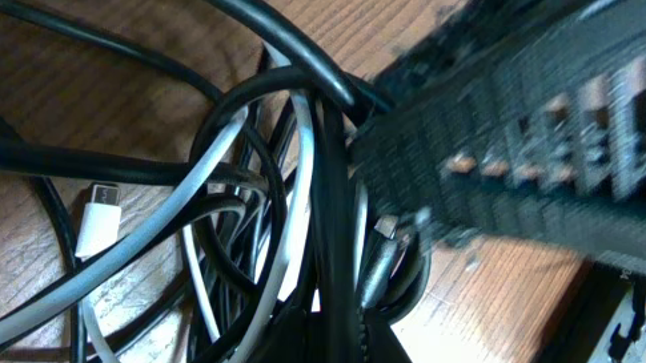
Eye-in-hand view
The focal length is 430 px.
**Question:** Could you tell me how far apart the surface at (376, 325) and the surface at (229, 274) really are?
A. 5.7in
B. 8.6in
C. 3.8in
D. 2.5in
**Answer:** D

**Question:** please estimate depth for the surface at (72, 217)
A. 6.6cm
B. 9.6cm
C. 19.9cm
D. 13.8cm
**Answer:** D

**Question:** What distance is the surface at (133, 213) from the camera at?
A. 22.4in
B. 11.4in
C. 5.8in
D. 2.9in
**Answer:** C

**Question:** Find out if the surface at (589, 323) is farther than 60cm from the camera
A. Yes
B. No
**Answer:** B

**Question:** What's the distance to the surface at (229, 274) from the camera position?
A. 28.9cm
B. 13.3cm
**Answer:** B

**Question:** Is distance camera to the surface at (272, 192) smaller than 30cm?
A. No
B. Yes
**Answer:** B

